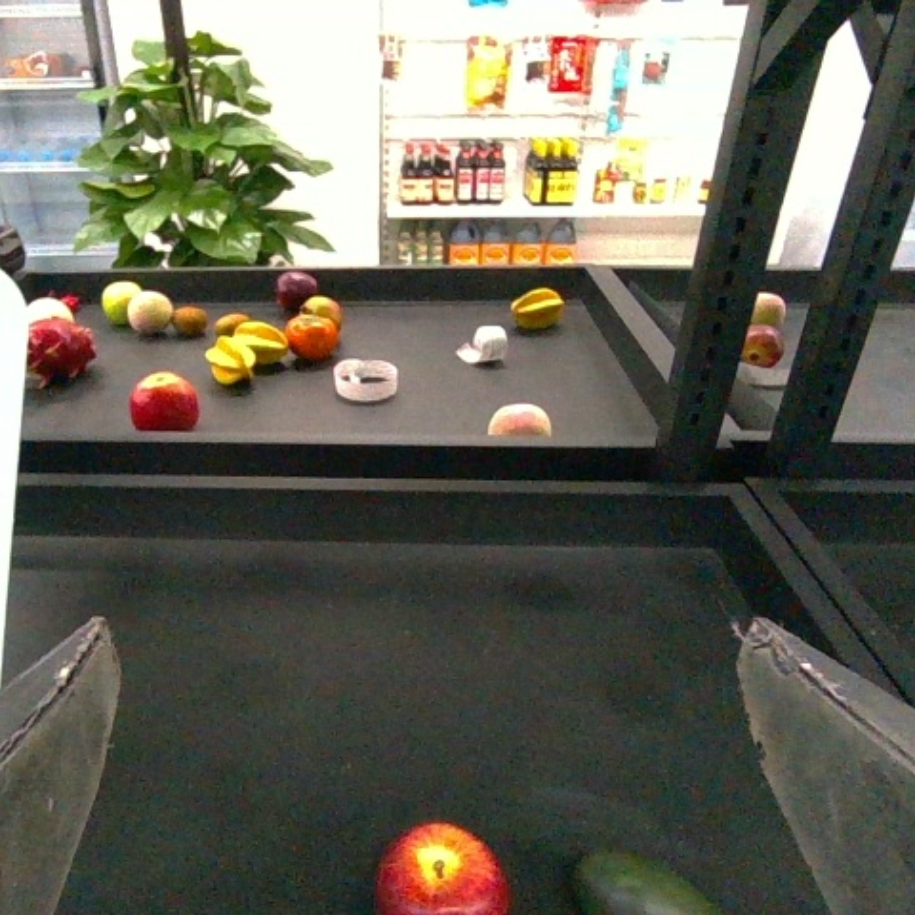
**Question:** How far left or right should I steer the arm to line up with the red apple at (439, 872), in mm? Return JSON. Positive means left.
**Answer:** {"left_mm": -44}

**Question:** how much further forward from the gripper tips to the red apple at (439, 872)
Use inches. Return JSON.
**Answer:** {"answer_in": 7.5}

